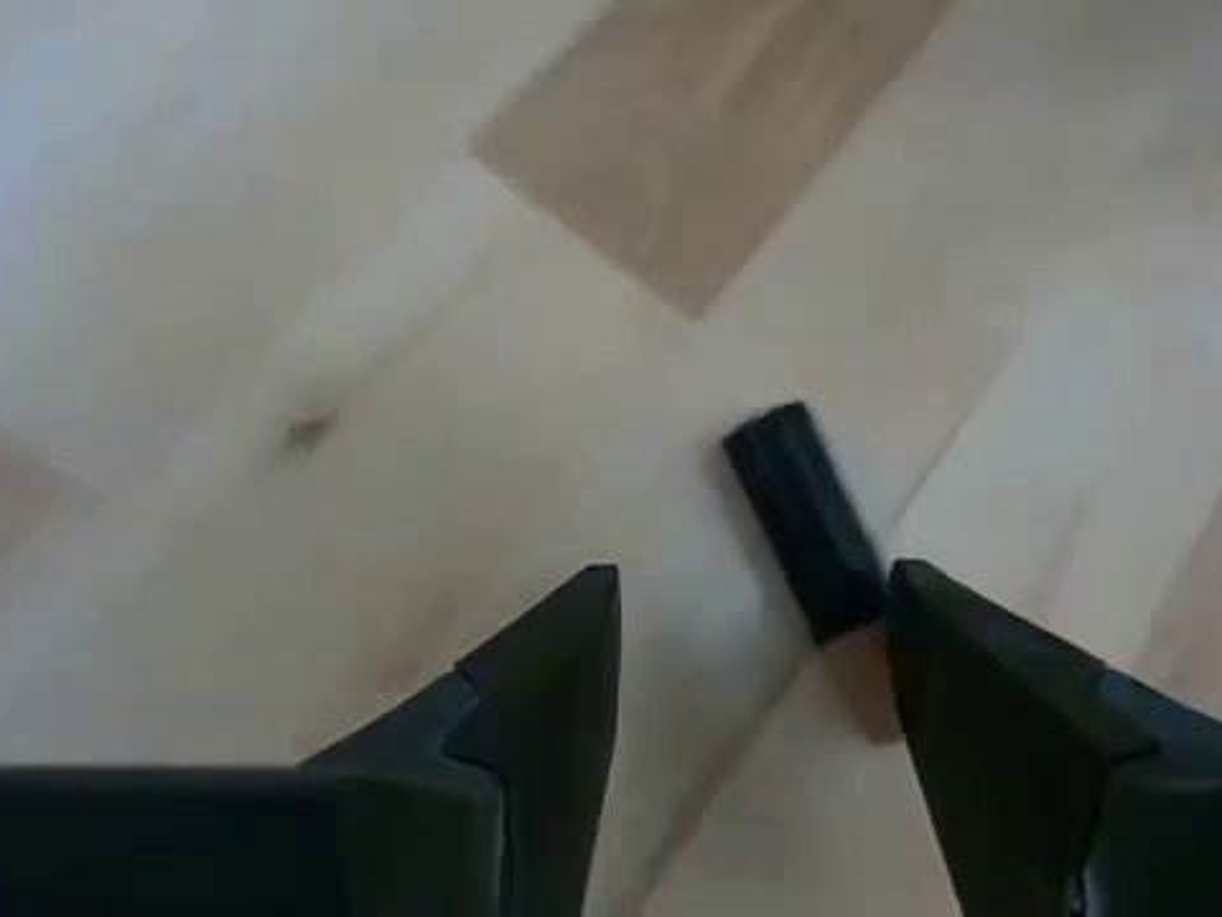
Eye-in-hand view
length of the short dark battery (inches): 1.4
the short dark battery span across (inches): 0.5
